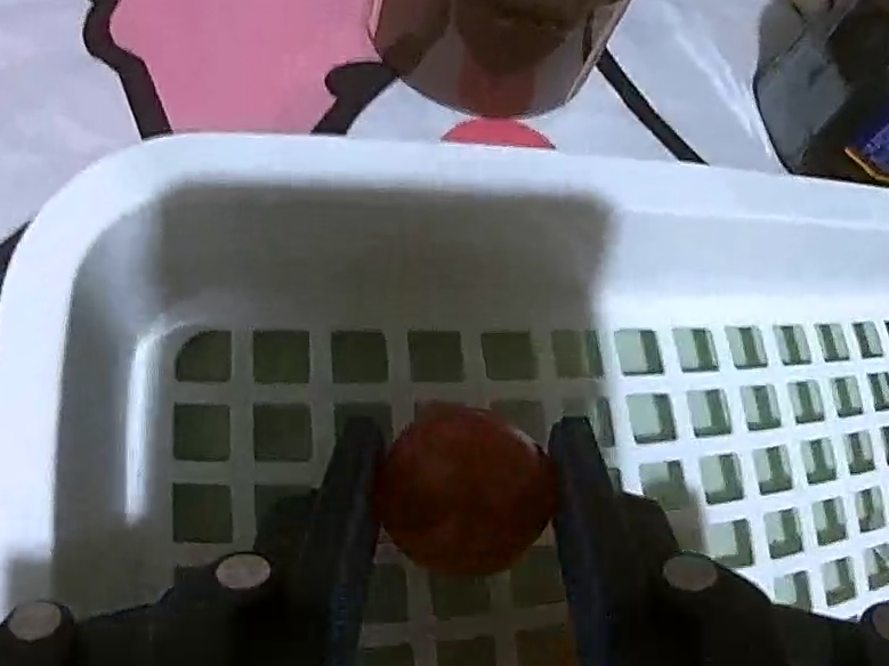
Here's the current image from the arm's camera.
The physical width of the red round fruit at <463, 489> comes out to 3 centimeters.
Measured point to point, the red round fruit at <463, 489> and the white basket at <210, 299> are 7 centimeters apart.
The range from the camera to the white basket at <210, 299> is 13 centimeters.
